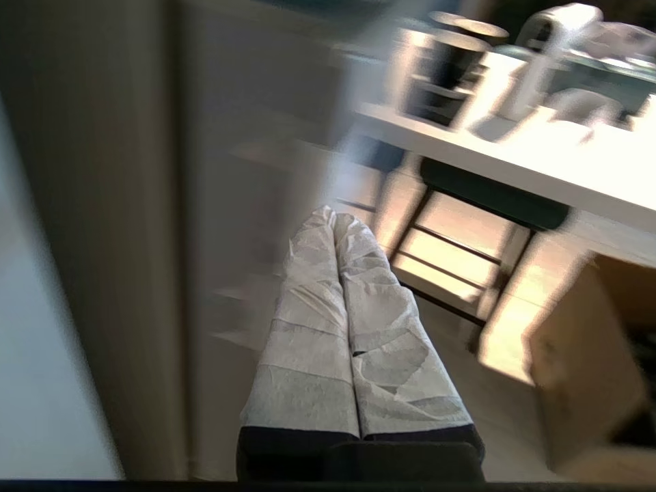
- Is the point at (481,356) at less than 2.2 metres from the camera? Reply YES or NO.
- YES
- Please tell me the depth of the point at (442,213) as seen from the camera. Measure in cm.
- 201.2 centimetres
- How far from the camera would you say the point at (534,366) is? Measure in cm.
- 147.9 centimetres
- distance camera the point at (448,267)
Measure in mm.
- 1774 millimetres
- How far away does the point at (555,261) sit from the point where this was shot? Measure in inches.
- 74.2 inches
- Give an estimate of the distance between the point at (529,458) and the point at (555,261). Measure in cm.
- 88.8 centimetres
